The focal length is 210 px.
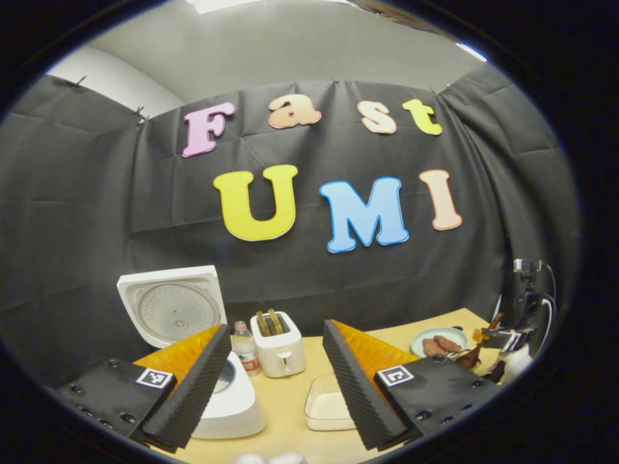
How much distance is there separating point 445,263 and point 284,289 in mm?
779

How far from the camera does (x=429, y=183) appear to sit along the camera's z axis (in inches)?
32.67

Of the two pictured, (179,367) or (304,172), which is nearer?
(179,367)

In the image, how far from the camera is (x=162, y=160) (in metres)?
0.803

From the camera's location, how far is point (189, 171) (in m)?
0.814

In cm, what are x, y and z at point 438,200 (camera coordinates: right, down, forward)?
(61.5, -16.3, 82.6)

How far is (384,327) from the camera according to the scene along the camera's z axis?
33.47 inches

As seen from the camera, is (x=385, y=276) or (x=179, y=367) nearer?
(x=179, y=367)

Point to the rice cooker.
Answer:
[229, 399]

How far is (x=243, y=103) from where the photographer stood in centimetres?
83.6

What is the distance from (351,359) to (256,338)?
0.551 metres

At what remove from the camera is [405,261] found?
0.842 meters

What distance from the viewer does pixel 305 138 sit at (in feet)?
2.774

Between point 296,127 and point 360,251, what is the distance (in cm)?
69.0

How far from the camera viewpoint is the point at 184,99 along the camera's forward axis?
1803mm

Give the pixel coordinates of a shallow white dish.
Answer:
(325, 403)

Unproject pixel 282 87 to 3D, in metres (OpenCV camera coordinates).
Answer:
(-0.098, -0.874, 0.839)

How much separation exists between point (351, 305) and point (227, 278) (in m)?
0.567
